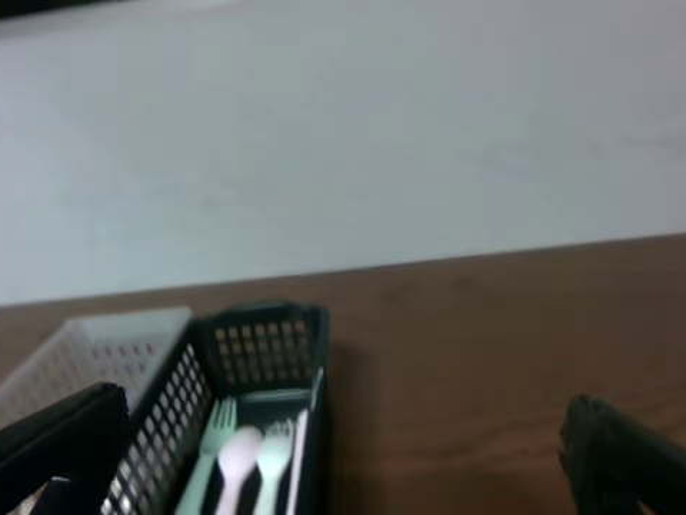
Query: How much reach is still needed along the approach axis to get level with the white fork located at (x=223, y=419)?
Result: ~8.9 inches.
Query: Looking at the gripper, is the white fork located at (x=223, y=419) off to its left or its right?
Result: Left.
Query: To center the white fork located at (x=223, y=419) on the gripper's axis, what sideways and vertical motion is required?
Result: Left 4.0 inches / down 8.6 inches.
